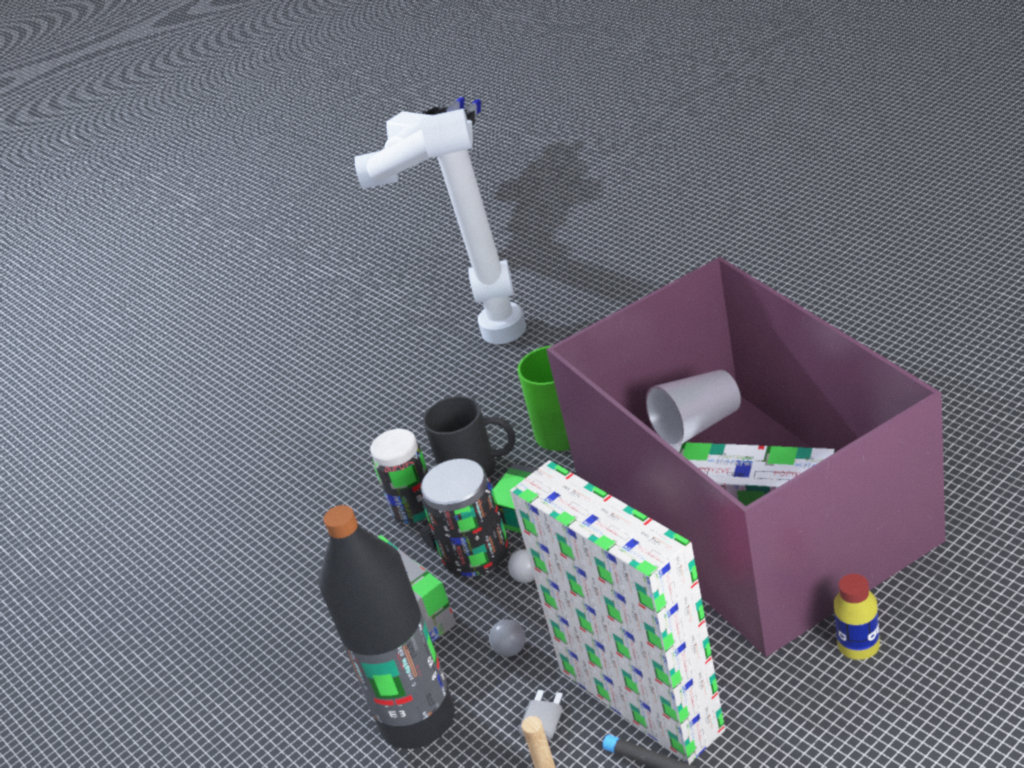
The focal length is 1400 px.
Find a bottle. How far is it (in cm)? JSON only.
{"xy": [856, 618], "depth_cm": 144.9}
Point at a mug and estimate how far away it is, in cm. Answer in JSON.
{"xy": [466, 438], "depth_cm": 179.0}
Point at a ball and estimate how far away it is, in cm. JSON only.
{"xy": [520, 567], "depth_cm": 165.5}
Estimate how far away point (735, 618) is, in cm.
154.2
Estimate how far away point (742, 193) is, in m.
2.27
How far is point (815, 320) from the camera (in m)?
1.60
